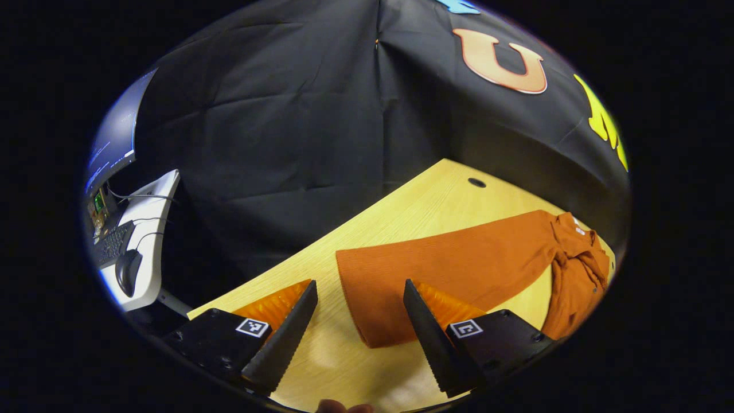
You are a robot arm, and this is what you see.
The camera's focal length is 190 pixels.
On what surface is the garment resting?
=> It is resting on a light, yellowish wooden tabletop.
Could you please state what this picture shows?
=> The picture shows the two dark jaws of a gripper above a light wooden table on which a rust-orange garment is lying, with black fabric hanging behind it.
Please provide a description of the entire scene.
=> A rust-orange garment lies on a light wooden table, partly spread out and bunched up at the right, with a gripper's two jaws in the foreground. Black fabric covers the background, and colourful letter-shaped decorations are attached to it at the upper right. At the left, a white desk holds a keyboard and a mouse, with a monitor nearby.
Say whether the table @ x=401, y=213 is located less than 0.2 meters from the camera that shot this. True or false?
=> false
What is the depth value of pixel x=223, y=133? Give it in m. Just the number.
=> 0.367
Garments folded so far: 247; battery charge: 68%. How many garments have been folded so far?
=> A total of 247 garments have been folded so far.
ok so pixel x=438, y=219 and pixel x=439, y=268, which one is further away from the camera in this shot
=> pixel x=438, y=219
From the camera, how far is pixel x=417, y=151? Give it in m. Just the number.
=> 0.573
